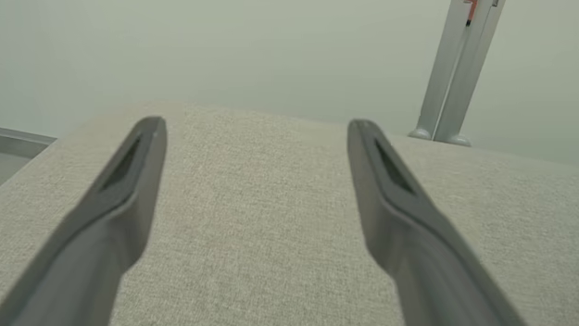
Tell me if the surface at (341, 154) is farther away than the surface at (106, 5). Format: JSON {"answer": false}
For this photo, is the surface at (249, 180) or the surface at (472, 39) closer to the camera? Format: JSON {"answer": "surface at (249, 180)"}
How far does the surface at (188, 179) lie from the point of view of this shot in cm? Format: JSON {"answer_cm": 38.0}
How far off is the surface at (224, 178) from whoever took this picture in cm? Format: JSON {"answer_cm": 38.8}
